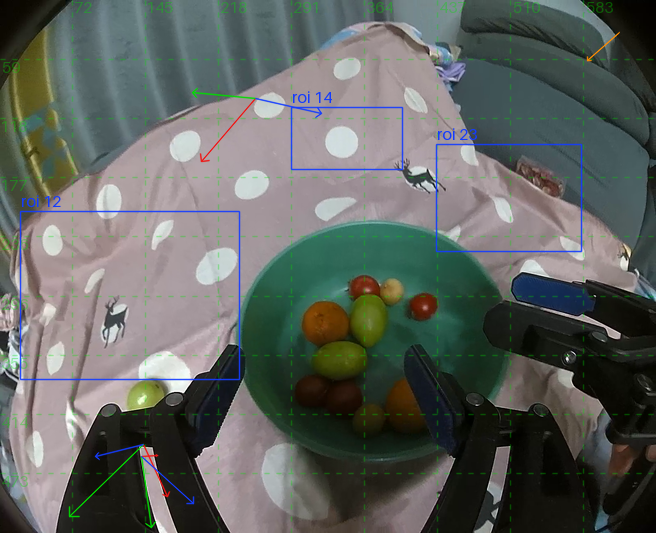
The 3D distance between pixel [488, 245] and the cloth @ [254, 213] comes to 38 centimeters.
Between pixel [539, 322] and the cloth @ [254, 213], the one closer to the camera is pixel [539, 322].
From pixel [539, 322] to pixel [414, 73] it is 59 centimeters.
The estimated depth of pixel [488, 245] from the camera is 32 centimeters.
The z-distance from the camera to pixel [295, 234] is 36 centimeters.
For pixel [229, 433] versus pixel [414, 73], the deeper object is pixel [414, 73].
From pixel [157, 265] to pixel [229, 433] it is 31 centimeters.
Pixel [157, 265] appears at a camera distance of 36 centimeters.
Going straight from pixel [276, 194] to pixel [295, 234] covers 12 centimeters.
